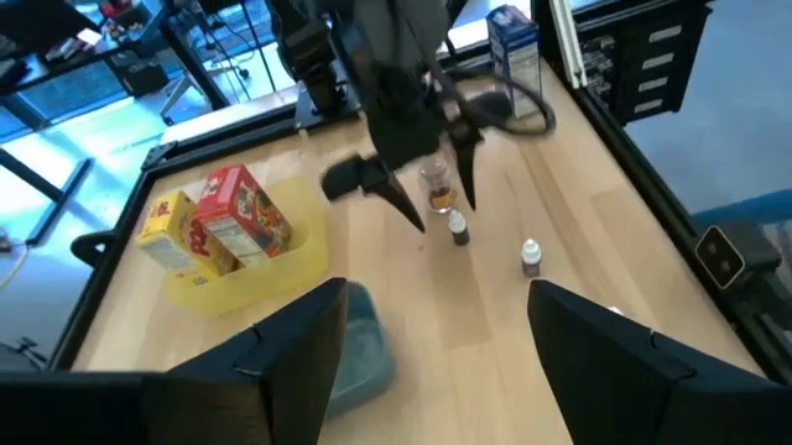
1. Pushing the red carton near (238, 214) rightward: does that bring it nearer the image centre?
yes
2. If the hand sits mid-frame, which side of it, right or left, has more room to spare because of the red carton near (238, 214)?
right
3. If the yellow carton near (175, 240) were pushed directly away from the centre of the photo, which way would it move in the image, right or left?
left
